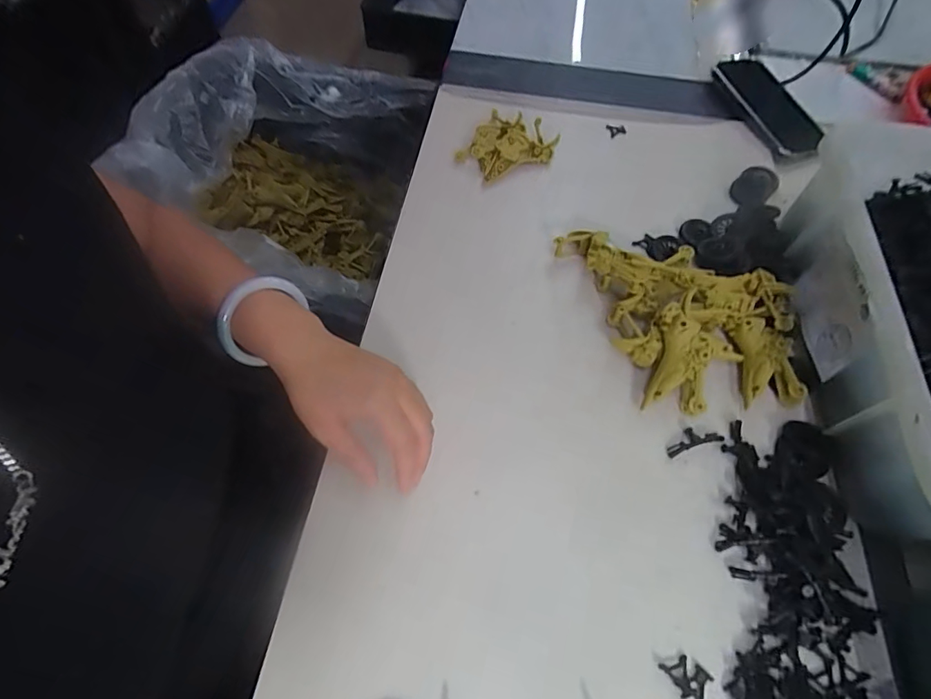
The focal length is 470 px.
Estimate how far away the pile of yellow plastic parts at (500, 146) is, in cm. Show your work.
Endpoints: (539, 117), (484, 182)
Physical size ≈ 9.4 cm
Size in the image = sqrt((539 - 484)^2 + (182 - 117)^2) = 85 px
Depth = focal length * physical size / size in the image = 470 * 9.4 / 85 = 52.0 cm
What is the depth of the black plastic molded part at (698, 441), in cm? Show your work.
Endpoints: (666, 454), (723, 436)
Physical size ≈ 4.7 cm
Size in the image = sqrt((723 - 666)^2 + (454 - 436)^2) = 60 px
Depth = focal length * physical size / size in the image = 470 * 4.7 / 60 = 36.8 cm
